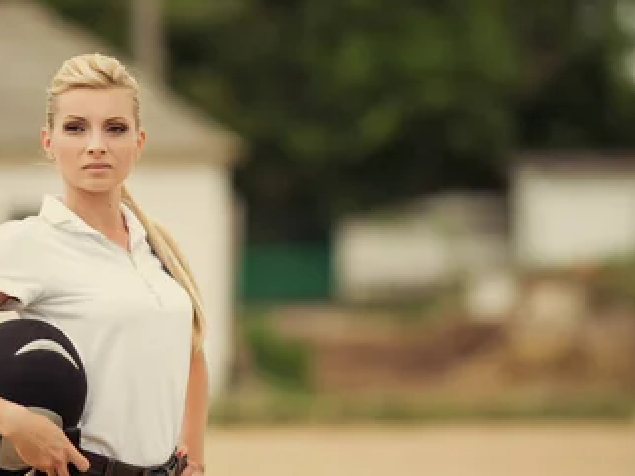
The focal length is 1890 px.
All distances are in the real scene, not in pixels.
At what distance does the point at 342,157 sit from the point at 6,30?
63.6 feet

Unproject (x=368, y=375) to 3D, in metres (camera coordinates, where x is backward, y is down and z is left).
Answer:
(-29.33, 2.14, -0.79)

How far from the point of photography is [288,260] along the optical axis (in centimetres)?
4306

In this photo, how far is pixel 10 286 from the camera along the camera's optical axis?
3.67 metres

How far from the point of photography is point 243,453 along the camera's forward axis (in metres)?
17.1

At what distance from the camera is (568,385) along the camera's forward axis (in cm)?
2525

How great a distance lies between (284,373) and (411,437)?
7.19 metres

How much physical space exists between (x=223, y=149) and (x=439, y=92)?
22.3m

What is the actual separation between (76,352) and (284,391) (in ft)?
66.7

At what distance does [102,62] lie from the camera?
3.83 metres

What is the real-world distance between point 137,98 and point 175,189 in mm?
18089

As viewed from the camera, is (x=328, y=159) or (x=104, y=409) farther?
(x=328, y=159)

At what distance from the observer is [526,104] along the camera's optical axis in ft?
162

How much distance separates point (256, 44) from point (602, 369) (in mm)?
20306

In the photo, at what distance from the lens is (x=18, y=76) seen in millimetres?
23379

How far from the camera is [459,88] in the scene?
44.3 m

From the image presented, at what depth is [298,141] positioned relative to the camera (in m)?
42.5

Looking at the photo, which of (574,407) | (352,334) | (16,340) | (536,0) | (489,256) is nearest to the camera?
(16,340)

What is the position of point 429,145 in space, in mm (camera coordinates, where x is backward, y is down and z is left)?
(-44716, -2185, -2654)

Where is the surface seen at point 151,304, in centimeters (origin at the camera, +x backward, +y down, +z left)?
(-380, 13, 33)

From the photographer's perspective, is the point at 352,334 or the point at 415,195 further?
the point at 415,195

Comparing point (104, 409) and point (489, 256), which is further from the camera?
point (489, 256)

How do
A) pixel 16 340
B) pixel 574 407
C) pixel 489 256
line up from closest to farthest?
pixel 16 340, pixel 574 407, pixel 489 256
